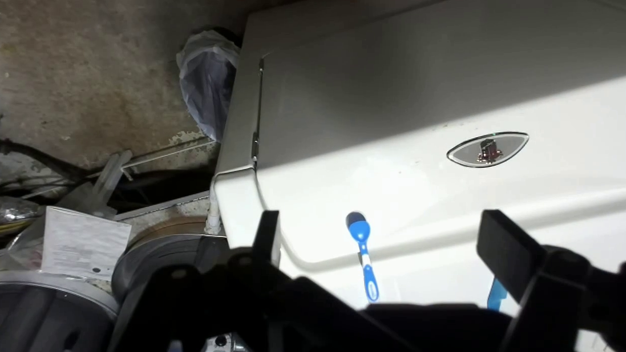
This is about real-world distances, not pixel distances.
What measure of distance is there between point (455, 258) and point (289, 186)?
23.6 centimetres

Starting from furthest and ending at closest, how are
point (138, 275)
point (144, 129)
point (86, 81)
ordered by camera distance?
point (144, 129) → point (86, 81) → point (138, 275)

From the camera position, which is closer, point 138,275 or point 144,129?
point 138,275

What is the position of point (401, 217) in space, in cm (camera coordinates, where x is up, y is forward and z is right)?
(-5.3, 47.3, 11.2)

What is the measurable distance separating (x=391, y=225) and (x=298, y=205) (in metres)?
0.122

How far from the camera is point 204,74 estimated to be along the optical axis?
1026 mm

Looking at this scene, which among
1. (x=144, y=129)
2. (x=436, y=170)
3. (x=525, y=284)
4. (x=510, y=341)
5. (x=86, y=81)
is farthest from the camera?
(x=144, y=129)

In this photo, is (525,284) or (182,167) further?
(182,167)

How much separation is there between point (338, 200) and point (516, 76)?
0.281m

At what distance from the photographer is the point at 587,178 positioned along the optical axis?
0.457 meters

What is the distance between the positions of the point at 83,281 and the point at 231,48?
0.873 meters

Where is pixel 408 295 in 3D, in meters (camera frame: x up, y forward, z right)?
(-0.164, 0.508, 0.130)

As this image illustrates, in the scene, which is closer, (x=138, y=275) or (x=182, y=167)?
(x=138, y=275)

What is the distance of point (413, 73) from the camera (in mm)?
566

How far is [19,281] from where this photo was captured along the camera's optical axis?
1.116m

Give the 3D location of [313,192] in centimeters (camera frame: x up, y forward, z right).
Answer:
(-2.1, 47.0, 0.0)

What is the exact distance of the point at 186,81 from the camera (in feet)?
3.319

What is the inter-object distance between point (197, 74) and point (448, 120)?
784mm

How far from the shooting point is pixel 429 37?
65.6cm

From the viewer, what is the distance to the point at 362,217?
464 millimetres

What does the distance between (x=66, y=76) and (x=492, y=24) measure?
1.282 metres

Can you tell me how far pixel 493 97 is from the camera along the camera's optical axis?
18.15 inches

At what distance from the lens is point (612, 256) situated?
1.639 feet
